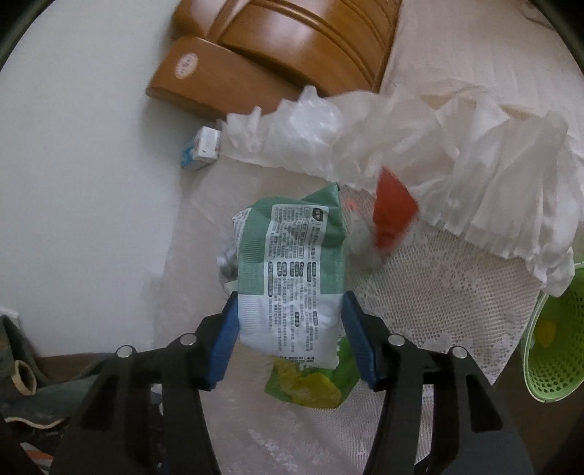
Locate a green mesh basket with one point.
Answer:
(551,336)

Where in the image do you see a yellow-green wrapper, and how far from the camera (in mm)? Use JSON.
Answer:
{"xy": [310, 384], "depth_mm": 128}

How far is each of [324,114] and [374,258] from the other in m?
0.126

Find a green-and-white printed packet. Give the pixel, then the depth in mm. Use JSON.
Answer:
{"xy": [292, 278], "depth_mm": 111}

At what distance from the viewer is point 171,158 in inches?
16.61

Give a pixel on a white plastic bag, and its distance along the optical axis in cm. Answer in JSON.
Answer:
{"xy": [456, 146], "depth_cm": 10.5}

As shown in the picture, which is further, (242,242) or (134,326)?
(134,326)

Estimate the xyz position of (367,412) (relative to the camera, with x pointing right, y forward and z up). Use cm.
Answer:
(5.7, 12.6, -12.8)

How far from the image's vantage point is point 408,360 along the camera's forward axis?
0.064m

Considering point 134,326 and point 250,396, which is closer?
point 250,396

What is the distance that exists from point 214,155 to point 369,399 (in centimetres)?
41.9

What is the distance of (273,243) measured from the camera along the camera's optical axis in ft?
0.372

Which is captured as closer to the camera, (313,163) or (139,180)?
(313,163)

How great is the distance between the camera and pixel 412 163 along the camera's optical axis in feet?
0.431

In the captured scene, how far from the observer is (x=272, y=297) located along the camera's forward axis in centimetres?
10.8

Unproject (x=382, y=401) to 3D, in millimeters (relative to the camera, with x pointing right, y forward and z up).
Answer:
(65, 122, -114)

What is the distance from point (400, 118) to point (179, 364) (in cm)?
19.3

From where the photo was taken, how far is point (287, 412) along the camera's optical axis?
175 mm

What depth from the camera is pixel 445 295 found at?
4.41 inches

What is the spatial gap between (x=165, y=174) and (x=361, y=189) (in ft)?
1.429

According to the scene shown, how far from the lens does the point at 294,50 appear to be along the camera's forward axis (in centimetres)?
33.7
